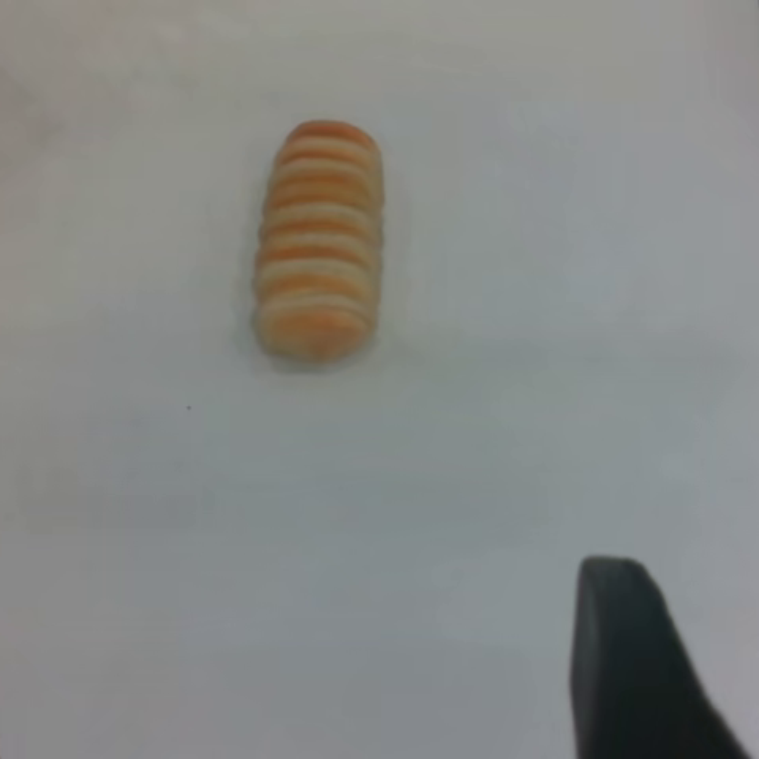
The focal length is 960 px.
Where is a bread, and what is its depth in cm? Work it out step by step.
Pixel: (320, 253)
Edges: (262, 237), (380, 247)
Size in pixels = √((380 − 262)² + (247 − 237)²) = 118 px
True size ≈ 6.0 cm
Distance from the camera = focal length × true size / size in pixels = 960 × 6.0 / 118 = 48.8 cm
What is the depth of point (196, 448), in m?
0.462
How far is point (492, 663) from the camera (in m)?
0.416
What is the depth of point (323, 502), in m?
0.451
